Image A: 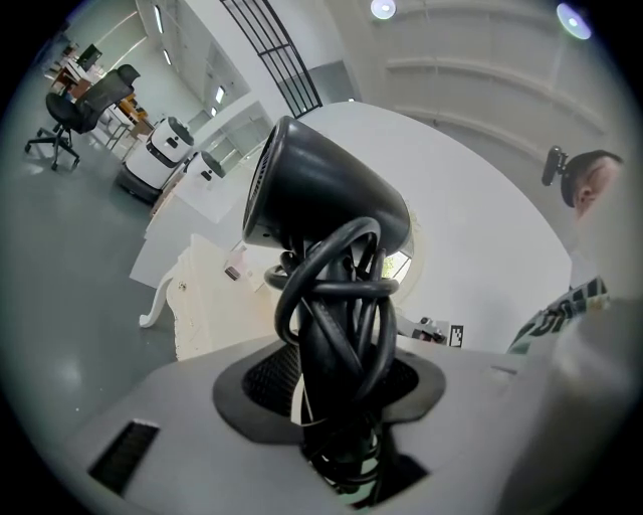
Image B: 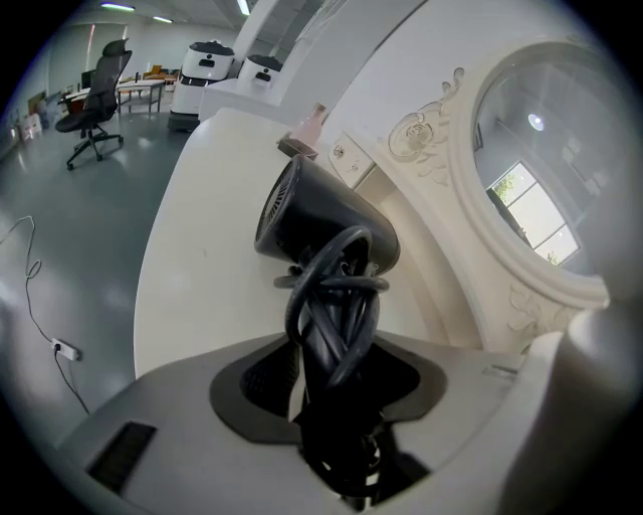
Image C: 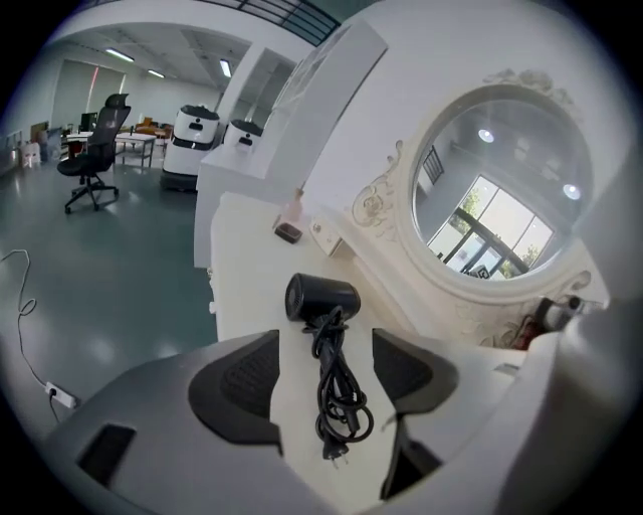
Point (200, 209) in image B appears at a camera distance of 12.0cm.
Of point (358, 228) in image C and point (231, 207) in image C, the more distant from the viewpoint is point (358, 228) in image C.
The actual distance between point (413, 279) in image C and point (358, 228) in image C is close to 25.0cm.
